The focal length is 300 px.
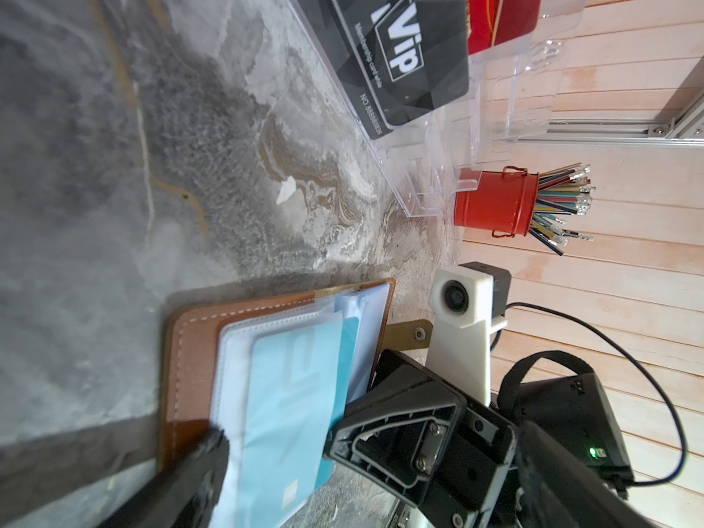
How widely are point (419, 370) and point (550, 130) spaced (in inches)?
28.69

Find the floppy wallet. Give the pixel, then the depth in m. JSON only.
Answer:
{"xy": [193, 357], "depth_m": 0.085}

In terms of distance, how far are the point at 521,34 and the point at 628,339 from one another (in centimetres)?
72.5

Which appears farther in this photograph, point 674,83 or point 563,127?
point 563,127

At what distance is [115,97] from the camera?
0.066 meters

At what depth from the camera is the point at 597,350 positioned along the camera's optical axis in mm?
611

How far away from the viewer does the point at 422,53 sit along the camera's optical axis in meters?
0.125

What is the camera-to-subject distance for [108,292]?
6.9 centimetres

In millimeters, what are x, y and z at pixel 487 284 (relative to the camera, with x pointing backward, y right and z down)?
(-171, 80, 12)

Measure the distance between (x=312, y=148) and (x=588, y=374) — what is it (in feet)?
0.799

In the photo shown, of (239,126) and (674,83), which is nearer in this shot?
(239,126)

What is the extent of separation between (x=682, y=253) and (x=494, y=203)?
18.60 inches

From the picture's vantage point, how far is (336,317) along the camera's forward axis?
5.58 inches

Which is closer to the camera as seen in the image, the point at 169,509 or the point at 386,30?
the point at 169,509

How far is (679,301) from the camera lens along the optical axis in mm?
563

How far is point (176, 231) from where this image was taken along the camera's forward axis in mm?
81

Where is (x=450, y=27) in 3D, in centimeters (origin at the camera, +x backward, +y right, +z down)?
(-11.8, 3.9, -8.7)

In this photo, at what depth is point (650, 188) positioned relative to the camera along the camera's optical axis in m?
0.601
